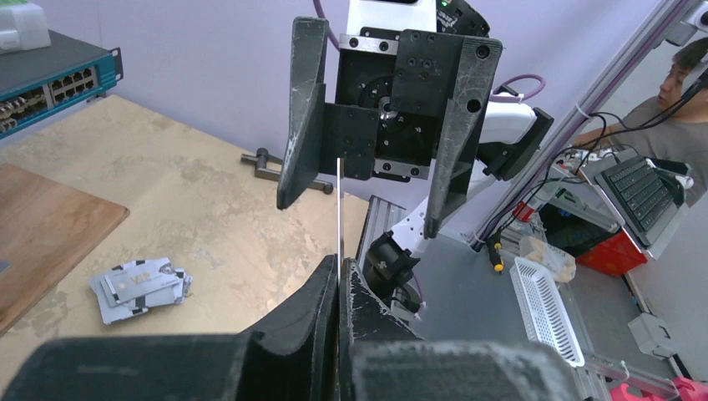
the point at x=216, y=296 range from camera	60.9 cm.
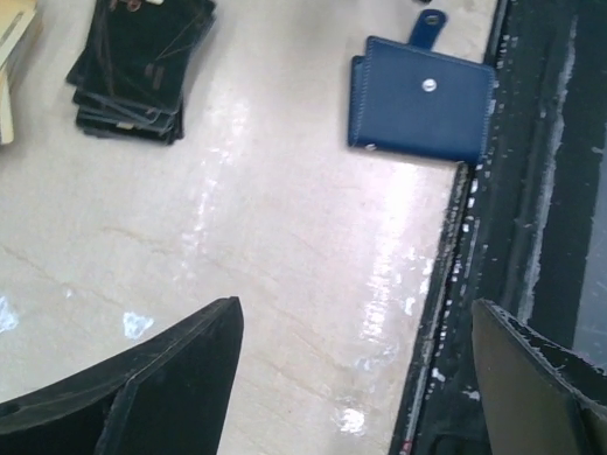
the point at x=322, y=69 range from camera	37.4 cm.
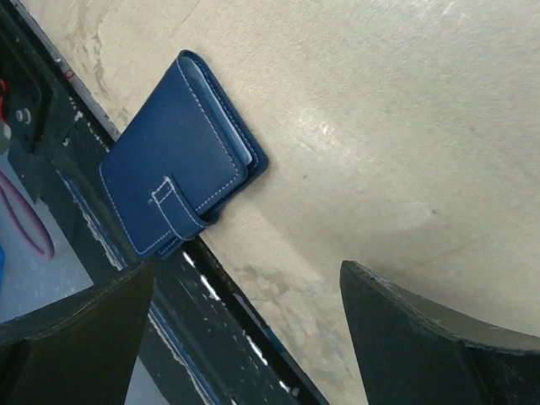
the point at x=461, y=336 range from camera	7.4 cm.
